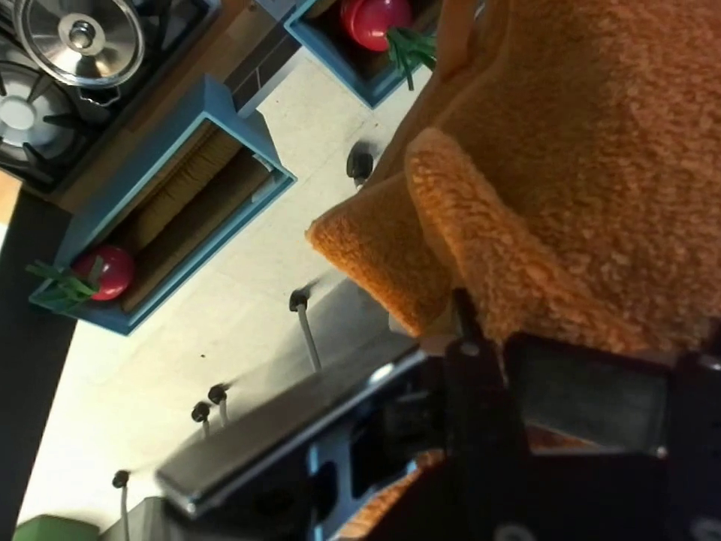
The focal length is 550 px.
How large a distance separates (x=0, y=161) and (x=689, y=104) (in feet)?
2.101

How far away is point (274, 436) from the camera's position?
97 mm

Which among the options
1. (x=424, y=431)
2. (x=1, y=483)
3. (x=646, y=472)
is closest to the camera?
(x=646, y=472)

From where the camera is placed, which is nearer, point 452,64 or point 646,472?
point 646,472

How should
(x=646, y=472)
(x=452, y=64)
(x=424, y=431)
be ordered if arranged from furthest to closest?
(x=452, y=64) → (x=424, y=431) → (x=646, y=472)

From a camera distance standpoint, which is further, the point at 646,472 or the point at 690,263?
the point at 690,263

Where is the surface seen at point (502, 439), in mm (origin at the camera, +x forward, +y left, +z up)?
(89, -23, -28)

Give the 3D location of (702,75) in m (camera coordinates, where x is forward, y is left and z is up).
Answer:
(0.136, -0.088, 0.050)

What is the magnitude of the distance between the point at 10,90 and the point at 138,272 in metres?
0.203

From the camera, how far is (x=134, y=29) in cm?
49.2

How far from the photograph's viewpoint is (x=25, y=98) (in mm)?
549

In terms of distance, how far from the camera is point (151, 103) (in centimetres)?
55.3

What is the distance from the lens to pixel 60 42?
0.489m

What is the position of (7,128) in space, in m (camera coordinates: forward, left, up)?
(0.565, 0.344, 0.140)

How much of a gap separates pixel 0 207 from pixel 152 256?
203 millimetres

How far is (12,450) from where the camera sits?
1.551 ft

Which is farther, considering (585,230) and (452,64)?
(452,64)

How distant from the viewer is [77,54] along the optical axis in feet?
1.627

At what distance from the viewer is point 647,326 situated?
0.425 ft

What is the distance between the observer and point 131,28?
49.1 cm

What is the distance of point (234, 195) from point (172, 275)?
0.103 m

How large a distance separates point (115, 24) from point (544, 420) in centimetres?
50.3

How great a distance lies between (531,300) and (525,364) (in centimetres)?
1.6
